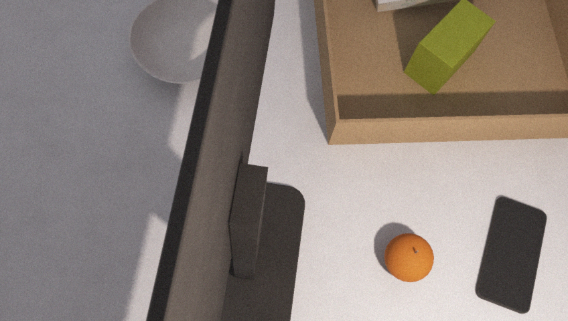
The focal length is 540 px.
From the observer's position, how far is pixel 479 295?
2.378 ft

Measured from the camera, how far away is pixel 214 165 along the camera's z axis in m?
0.295

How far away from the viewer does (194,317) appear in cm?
31.5

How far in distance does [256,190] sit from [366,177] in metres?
0.344

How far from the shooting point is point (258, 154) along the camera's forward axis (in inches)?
30.97

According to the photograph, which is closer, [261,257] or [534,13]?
[261,257]

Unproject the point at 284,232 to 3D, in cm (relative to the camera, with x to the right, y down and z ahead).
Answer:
(0.0, 9.7, 73.6)

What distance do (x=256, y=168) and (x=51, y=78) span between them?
0.479 m

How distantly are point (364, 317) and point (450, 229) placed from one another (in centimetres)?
17.6

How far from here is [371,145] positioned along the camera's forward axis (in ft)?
2.638

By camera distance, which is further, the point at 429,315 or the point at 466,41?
the point at 466,41

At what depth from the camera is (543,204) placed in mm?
788

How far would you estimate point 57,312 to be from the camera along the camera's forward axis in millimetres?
687

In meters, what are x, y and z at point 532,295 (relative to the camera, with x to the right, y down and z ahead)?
(0.333, 0.181, 0.729)

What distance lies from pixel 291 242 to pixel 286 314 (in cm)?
9.4

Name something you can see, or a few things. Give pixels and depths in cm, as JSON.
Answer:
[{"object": "phone", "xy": [512, 255], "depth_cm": 74.7}, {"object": "box", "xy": [448, 46], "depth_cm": 77.5}, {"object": "bowl", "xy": [173, 38], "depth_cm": 84.5}]

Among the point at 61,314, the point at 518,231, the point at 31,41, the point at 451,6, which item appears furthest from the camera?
the point at 451,6

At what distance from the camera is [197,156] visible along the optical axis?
241 mm
